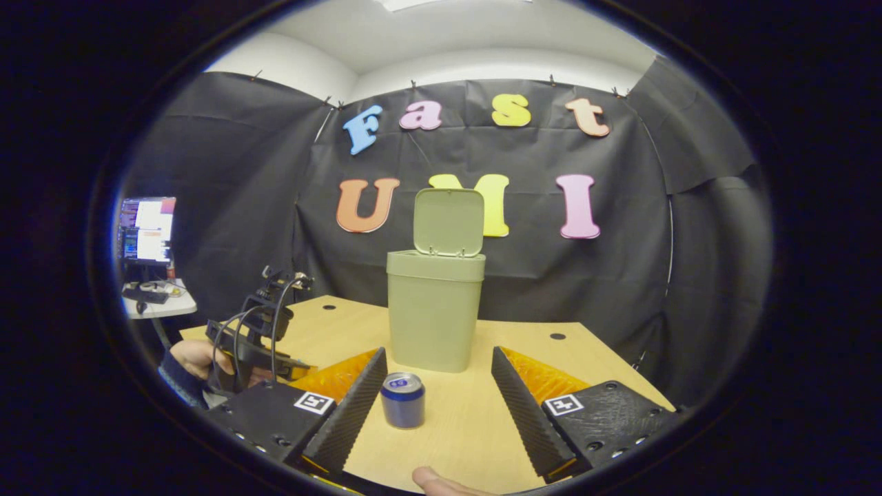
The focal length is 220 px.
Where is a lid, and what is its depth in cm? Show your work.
Location: (448, 211)
Opposite edges: (414, 221), (483, 223)
Span in pixels = sqrt((483 - 414)^2 + (223 - 221)^2) = 69 px
Actual span ≈ 18.8 cm
Depth = focal length * actual span / span in pixels = 220 * 18.8 / 69 = 59.9 cm
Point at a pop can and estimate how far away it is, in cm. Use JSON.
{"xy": [402, 391], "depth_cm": 22.3}
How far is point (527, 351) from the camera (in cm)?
52.7
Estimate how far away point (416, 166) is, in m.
0.946
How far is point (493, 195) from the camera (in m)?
0.859
